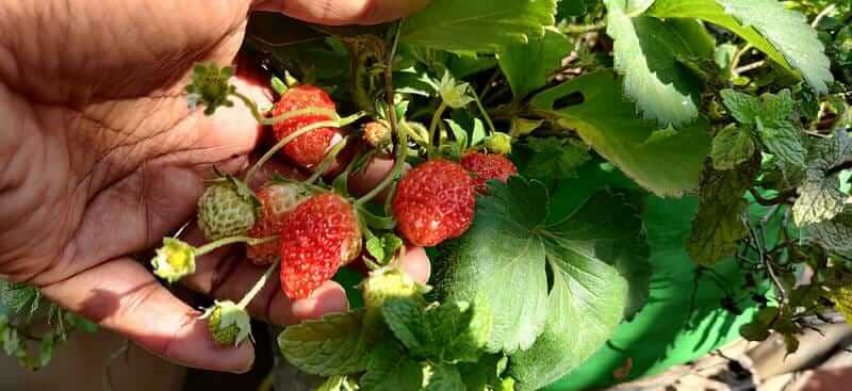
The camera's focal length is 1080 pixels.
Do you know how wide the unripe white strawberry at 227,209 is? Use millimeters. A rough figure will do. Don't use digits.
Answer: Sixteen millimetres.
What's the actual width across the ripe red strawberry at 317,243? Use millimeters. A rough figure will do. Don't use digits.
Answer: Twenty-one millimetres.
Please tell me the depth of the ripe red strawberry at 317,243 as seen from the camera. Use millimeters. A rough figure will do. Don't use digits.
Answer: Two hundred eighty-seven millimetres.
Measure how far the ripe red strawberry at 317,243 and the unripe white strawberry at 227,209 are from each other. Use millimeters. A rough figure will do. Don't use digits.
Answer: Twenty-eight millimetres.
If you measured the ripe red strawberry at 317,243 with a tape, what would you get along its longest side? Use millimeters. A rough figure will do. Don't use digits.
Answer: Thirty-one millimetres.
